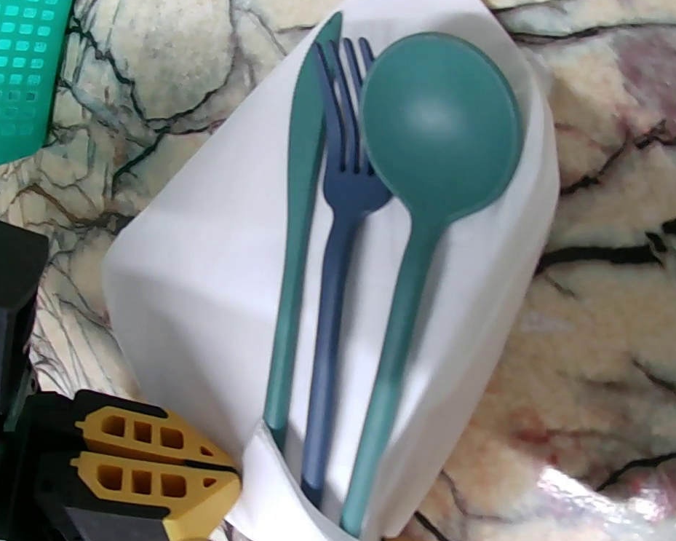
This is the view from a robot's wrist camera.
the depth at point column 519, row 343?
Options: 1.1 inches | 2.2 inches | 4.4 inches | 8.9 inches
4.4 inches
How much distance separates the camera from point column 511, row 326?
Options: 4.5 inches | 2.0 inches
4.5 inches
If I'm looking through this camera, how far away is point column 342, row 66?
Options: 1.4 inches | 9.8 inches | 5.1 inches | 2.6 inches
5.1 inches
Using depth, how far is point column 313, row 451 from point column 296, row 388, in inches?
0.8 inches.
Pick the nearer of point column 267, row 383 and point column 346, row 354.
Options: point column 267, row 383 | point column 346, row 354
point column 346, row 354
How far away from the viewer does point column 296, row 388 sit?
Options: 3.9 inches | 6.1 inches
6.1 inches
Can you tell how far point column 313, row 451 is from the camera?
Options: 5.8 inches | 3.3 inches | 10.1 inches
5.8 inches
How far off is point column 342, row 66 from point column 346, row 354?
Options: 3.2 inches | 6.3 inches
3.2 inches
